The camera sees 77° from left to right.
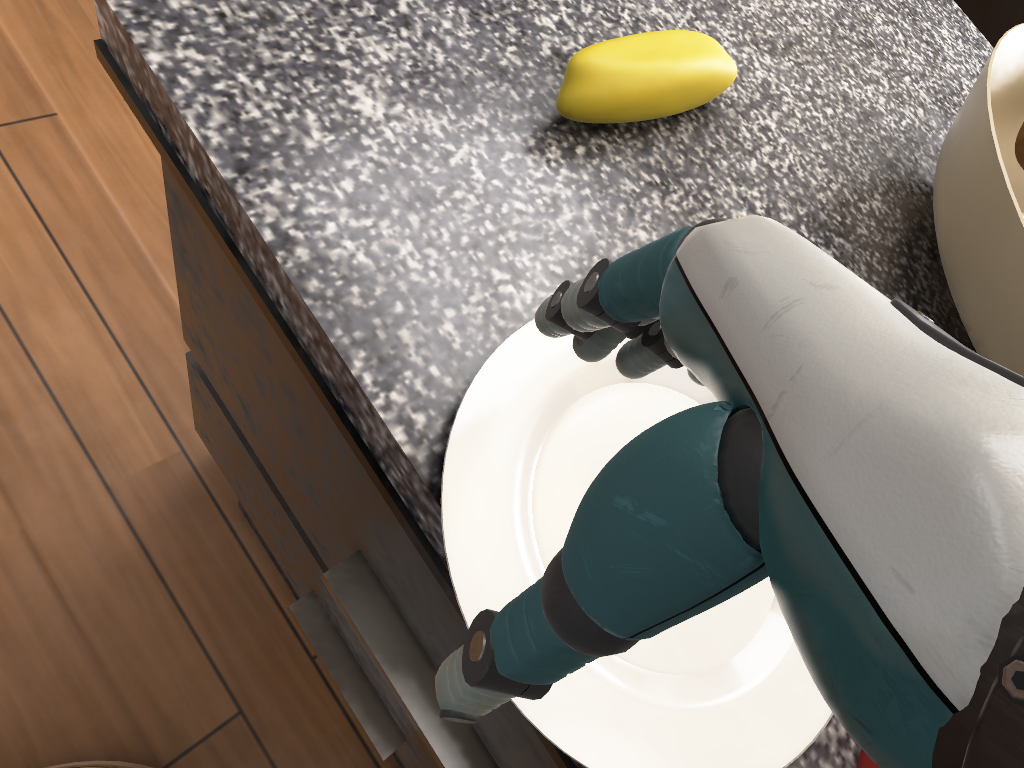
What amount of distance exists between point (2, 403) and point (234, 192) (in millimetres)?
1016

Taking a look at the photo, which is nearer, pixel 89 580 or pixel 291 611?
pixel 291 611

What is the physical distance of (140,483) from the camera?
3.742ft

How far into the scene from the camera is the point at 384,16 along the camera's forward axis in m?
0.489

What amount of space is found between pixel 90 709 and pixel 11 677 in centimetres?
12.3

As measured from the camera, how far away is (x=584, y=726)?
1.088ft

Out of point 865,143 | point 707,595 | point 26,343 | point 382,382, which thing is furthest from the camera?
point 26,343

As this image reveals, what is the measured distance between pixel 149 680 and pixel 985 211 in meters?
1.249

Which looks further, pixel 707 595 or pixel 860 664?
pixel 707 595

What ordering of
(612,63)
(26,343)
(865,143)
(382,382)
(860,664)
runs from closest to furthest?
(860,664), (382,382), (612,63), (865,143), (26,343)

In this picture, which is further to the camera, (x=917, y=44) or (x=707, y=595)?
(x=917, y=44)

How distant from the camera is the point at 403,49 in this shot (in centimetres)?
48.4

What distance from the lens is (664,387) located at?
1.477 feet

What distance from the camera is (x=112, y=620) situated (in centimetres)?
105.2

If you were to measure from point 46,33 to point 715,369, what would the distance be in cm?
180.7

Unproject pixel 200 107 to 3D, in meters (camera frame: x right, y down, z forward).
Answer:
(-0.192, -0.170, 0.400)

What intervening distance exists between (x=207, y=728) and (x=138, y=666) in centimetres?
14.9

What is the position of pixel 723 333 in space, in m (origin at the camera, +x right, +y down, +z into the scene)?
(0.035, -0.008, 0.108)

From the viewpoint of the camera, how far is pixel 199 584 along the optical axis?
1117 millimetres

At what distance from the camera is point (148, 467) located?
115.5cm

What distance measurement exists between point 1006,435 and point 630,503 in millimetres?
50

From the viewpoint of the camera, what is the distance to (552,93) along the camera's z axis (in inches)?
20.81

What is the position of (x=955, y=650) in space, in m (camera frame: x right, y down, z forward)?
(0.043, 0.026, 0.062)
